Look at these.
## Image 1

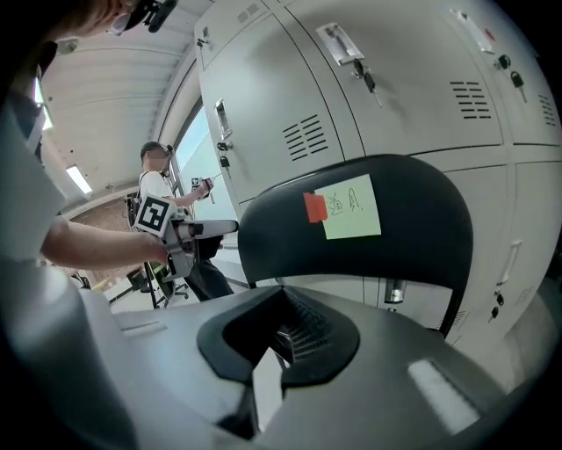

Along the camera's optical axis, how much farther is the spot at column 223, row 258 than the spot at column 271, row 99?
Roughly 1.483 metres.

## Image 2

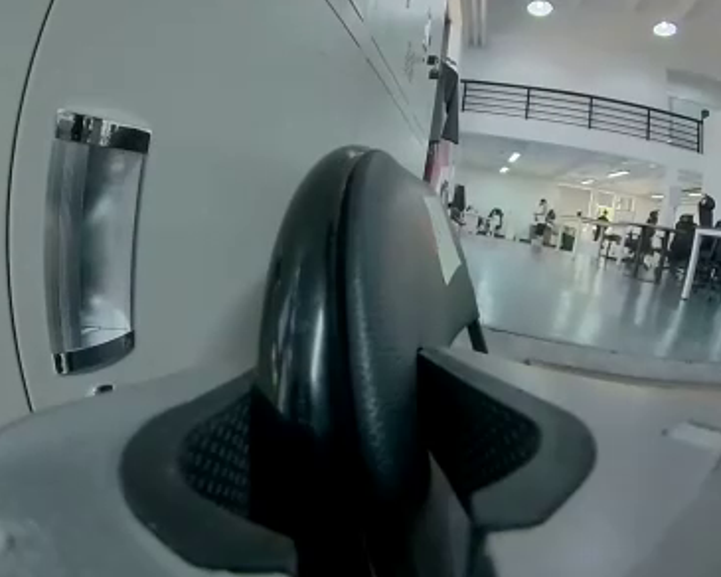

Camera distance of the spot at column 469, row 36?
Roughly 5.456 metres.

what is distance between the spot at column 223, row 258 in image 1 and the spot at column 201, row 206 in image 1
Roughly 1.038 metres.

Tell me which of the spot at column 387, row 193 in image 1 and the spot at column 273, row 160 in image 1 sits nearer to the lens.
The spot at column 387, row 193 in image 1.

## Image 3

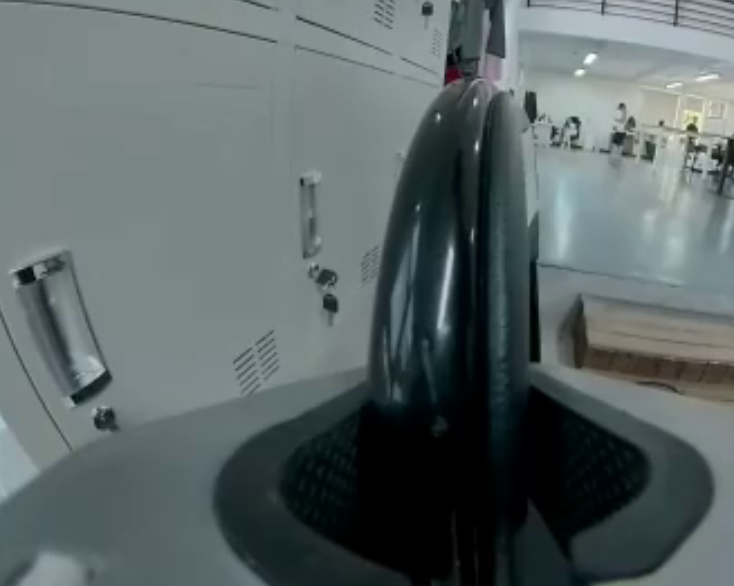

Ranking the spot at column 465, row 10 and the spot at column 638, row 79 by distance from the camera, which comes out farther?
The spot at column 638, row 79.

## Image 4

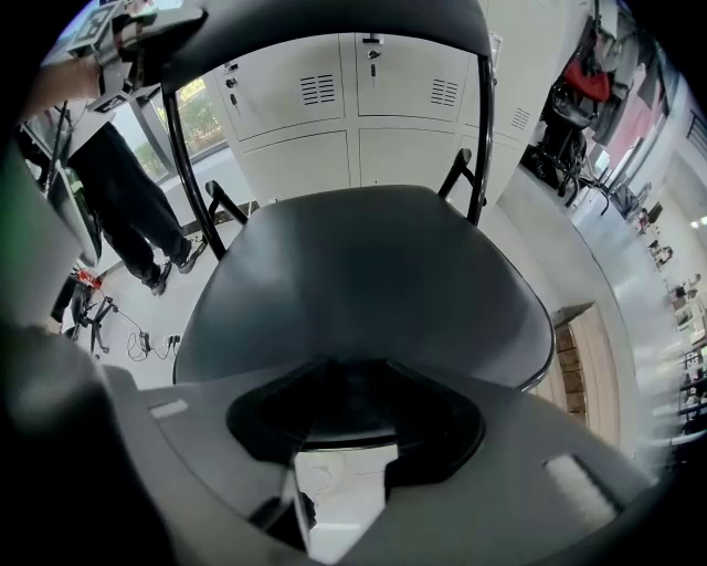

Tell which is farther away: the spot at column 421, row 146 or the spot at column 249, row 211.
The spot at column 249, row 211.

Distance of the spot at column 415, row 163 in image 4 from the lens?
Roughly 0.420 metres.

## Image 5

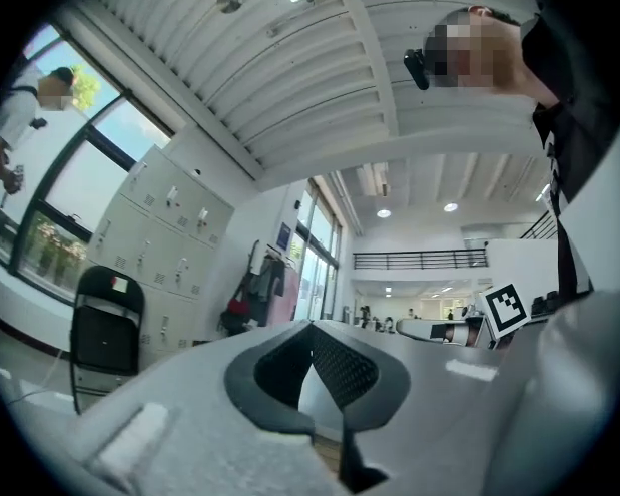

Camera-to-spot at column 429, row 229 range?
Roughly 6.106 metres.

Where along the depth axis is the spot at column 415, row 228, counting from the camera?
Roughly 6.465 metres.

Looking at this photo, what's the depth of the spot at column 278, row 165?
Roughly 2.020 metres.

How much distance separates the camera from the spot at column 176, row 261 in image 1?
Roughly 0.191 metres.

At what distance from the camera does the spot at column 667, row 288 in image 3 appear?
Roughly 1.066 metres.

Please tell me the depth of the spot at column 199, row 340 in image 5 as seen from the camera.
Roughly 1.350 metres.

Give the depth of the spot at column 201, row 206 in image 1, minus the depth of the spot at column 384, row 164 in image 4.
1.634 metres.

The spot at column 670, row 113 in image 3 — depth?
Roughly 4.287 metres.

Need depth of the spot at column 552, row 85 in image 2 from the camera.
Roughly 5.260 metres.

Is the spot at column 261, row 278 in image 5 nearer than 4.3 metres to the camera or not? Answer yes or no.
Yes.

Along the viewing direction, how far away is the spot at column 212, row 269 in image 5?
Roughly 1.599 metres.

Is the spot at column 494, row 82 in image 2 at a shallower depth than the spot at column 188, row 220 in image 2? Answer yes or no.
No.

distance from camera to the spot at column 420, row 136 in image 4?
Roughly 0.349 metres.

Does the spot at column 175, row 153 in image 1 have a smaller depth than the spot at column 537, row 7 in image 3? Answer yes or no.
Yes.

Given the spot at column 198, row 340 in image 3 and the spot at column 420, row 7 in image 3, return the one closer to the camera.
The spot at column 198, row 340 in image 3.

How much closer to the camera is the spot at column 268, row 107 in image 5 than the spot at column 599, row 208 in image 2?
4.479 metres.

